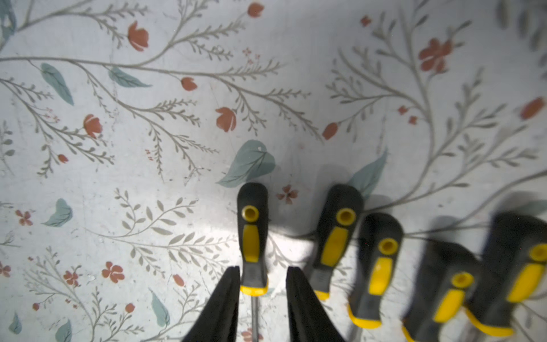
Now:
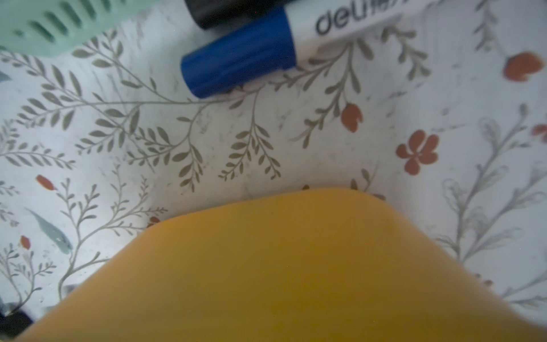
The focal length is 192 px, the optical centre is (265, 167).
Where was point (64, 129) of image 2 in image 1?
out of view
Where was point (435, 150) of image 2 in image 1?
out of view
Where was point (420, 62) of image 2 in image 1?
out of view
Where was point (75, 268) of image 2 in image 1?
out of view
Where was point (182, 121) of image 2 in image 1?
out of view
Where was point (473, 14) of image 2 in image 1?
out of view
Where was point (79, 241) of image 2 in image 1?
out of view
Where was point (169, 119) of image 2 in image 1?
out of view
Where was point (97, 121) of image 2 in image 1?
out of view
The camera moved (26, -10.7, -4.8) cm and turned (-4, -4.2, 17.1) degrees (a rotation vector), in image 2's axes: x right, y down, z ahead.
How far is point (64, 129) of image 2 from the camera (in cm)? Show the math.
Same point in image 1: out of view, so can't triangulate
Depth ~ 9.2 cm
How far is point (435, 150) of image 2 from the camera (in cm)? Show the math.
Same point in image 1: out of view, so can't triangulate
Depth ~ 7.9 cm
